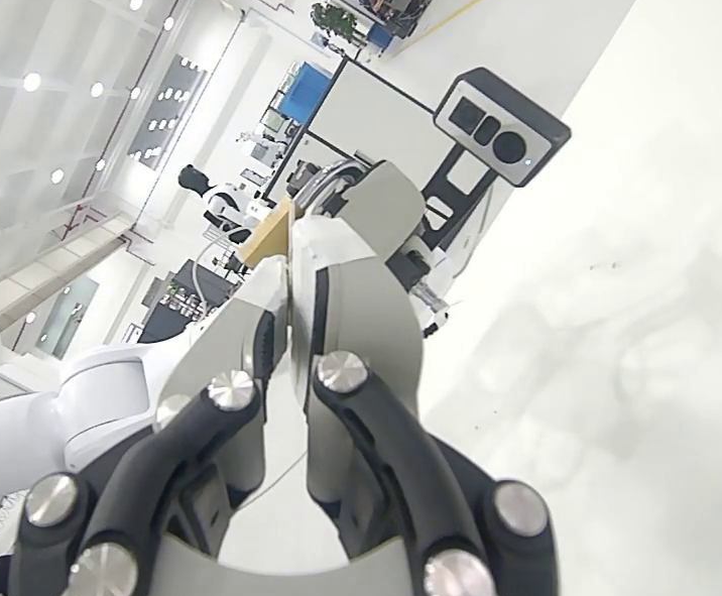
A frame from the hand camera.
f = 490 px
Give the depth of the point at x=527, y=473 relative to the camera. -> The point at x=527, y=473 lies at roughly 404 mm from the camera.
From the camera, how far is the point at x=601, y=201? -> The camera sees the point at x=601, y=201 at a depth of 474 mm.
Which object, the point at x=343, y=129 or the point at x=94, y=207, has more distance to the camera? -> Out of the point at x=343, y=129 and the point at x=94, y=207, the one further from the camera is the point at x=94, y=207.
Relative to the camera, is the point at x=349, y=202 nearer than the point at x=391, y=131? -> Yes.
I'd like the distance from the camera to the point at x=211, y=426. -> The camera is separated from the point at x=211, y=426 by 78 mm.
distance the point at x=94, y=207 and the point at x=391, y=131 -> The point at x=94, y=207 and the point at x=391, y=131 sit about 5415 mm from each other.
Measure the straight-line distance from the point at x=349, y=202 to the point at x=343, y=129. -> The segment joining the point at x=349, y=202 and the point at x=343, y=129 has a length of 1761 mm.
